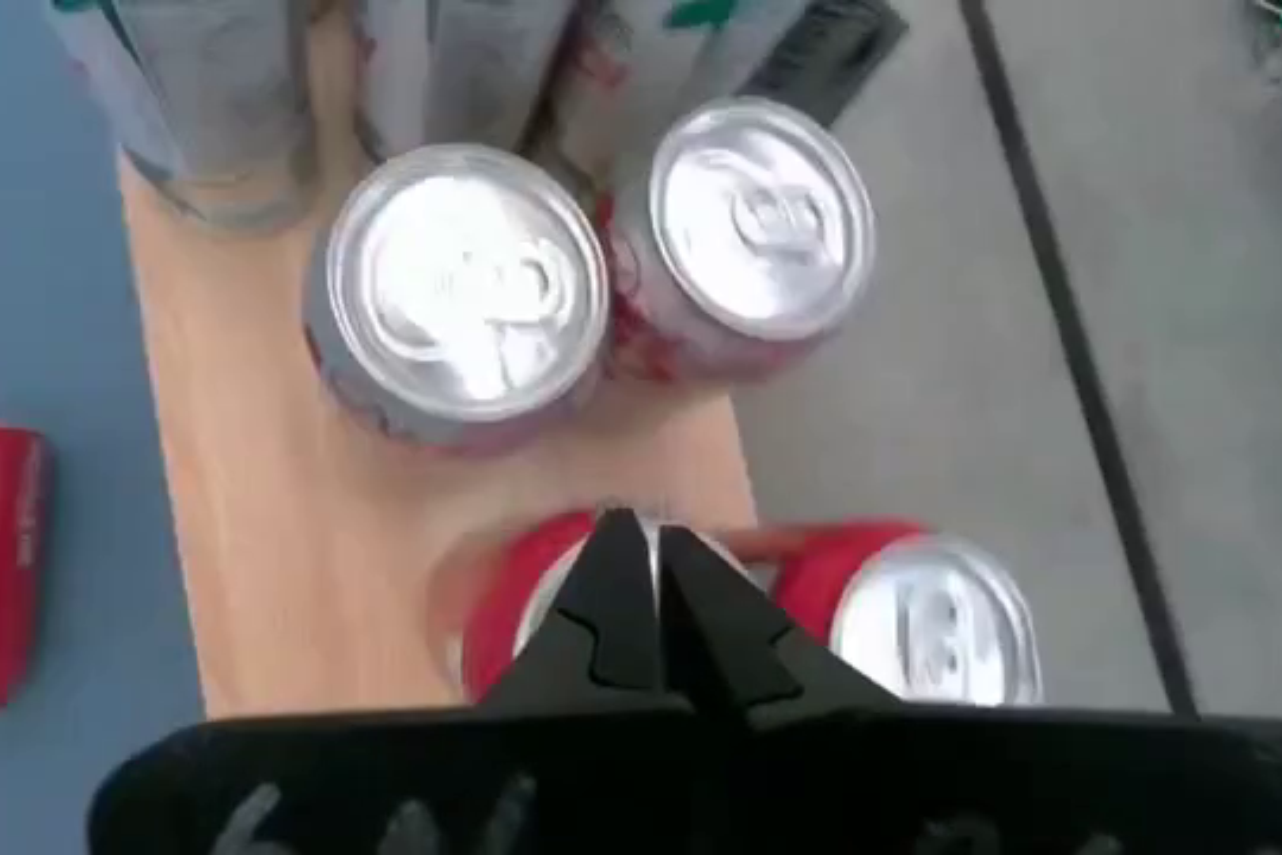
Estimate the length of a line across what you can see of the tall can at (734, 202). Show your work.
True size ≈ 6.2 cm
Opposite edges: (724, 100), (752, 378)
Apparent size = √((752 − 724)² + (378 − 100)²) = 279 px
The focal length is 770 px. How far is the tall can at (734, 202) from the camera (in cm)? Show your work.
Distance = focal length × true size ÷ apparent size = 770 × 6.2 ÷ 279 = 17.1 cm
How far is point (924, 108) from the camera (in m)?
1.64
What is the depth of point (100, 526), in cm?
36.9
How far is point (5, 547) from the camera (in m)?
0.32
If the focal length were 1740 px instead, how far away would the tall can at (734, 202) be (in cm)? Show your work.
Distance = focal length × true size ÷ apparent size = 1740 × 6.2 ÷ 279 = 38.7 cm
